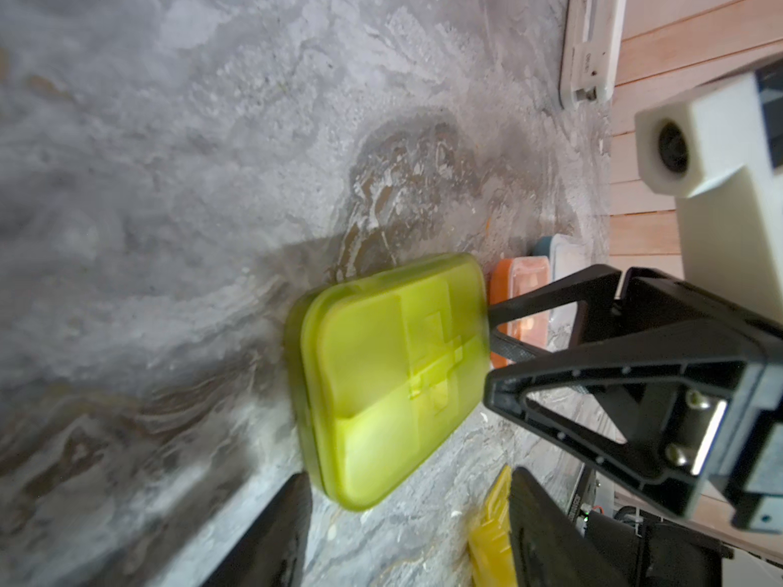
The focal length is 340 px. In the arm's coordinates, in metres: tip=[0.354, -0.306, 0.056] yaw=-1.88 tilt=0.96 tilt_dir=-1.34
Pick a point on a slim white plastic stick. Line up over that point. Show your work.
Slim white plastic stick: at (591, 41)
Going straight down, the gripper lands at: (365, 461)
Gap right in the picture ≈ 0.239 m
Gap up in the picture ≈ 0.234 m
Picture right, in the arm's axes = (cos(yaw), sin(yaw)) = (cos(-1.88), sin(-1.88)) = (-0.304, -0.953)
Picture up, in the arm's axes = (-sin(yaw), cos(yaw)) = (0.953, -0.304)
Move = gap right × picture right + gap up × picture up = 0.239 × (-0.304, -0.953) + 0.234 × (0.953, -0.304) = (0.150, -0.299) m
Goal = tip + move = (0.354, -0.306) + (0.150, -0.299) = (0.504, -0.605) m
Length of the move = √(0.150² + (-0.299)²) = 0.335 m
Lined up already (within 0.02 m)? 0.335 ≥ 0.02, so no
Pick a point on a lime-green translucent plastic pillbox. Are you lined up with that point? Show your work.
Lime-green translucent plastic pillbox: at (384, 380)
Going straight down, the gripper lands at: (365, 461)
Gap right in the picture ≈ 0.008 m
Gap up in the picture ≈ 0.022 m
Picture right, in the arm's axes = (cos(yaw), sin(yaw)) = (cos(-1.88), sin(-1.88)) = (-0.304, -0.953)
Picture up, in the arm's axes = (-sin(yaw), cos(yaw)) = (0.953, -0.304)
Move = gap right × picture right + gap up × picture up = 0.008 × (-0.304, -0.953) + 0.022 × (0.953, -0.304) = (0.019, -0.014) m
Goal = tip + move = (0.354, -0.306) + (0.019, -0.014) = (0.373, -0.320) m
Length of the move = √(0.019² + (-0.014)²) = 0.024 m
Lined up (within 0.02 m)? 0.024 ≥ 0.02, so no
